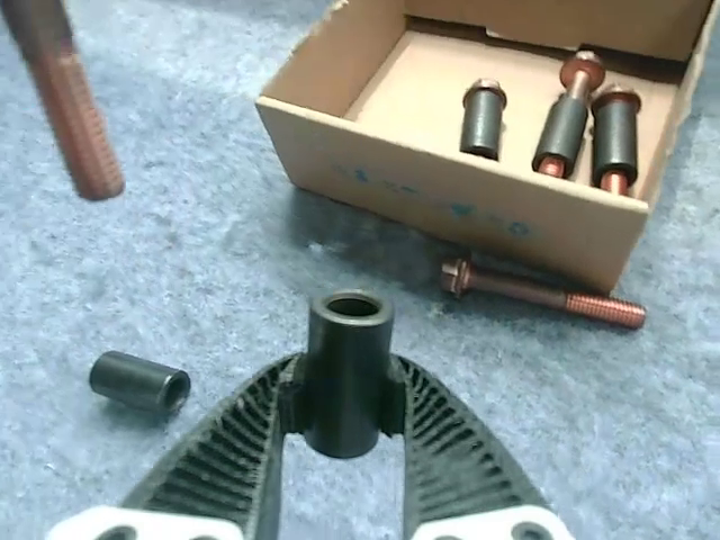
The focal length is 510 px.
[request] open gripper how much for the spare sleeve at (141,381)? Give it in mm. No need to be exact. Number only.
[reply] 18
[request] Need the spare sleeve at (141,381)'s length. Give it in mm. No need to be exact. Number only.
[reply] 38
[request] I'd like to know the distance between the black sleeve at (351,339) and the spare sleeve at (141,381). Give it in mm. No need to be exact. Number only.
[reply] 124
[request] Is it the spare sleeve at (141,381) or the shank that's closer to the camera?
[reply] shank
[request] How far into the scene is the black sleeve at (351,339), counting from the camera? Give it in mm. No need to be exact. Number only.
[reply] 103
